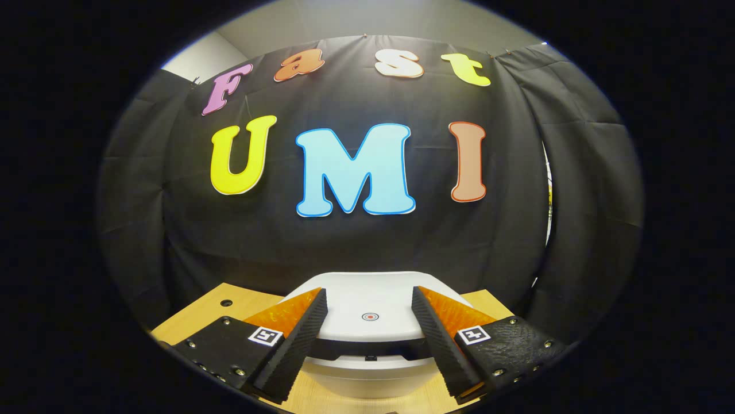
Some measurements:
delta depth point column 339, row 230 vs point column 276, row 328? 44.3 cm
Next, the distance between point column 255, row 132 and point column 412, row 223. 61.3 cm
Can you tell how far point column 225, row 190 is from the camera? 48.4 cm
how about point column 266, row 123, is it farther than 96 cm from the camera nope
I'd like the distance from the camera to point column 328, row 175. 48.7 cm
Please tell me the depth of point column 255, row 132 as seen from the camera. 47.3 cm
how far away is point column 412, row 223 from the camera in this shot 51.8 cm
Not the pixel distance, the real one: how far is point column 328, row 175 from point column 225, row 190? 38.3 cm
